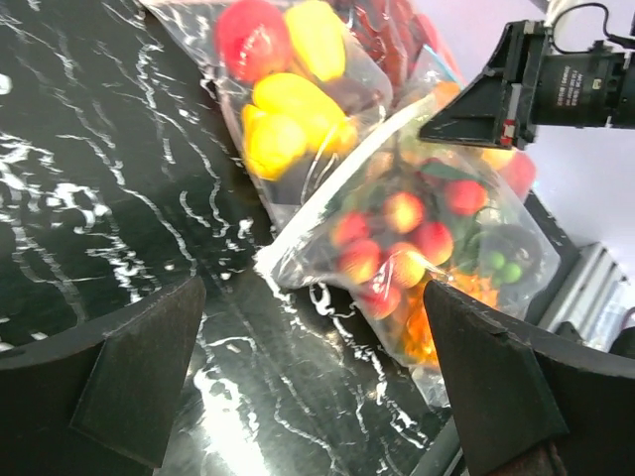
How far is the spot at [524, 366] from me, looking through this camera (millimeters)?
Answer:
78
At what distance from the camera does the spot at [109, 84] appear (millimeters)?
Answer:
364
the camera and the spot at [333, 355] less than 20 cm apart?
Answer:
No.
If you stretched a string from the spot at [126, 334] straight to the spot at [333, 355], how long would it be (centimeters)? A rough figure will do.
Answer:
31
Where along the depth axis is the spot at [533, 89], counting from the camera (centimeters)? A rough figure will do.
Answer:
30
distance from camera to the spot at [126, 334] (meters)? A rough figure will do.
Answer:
0.09
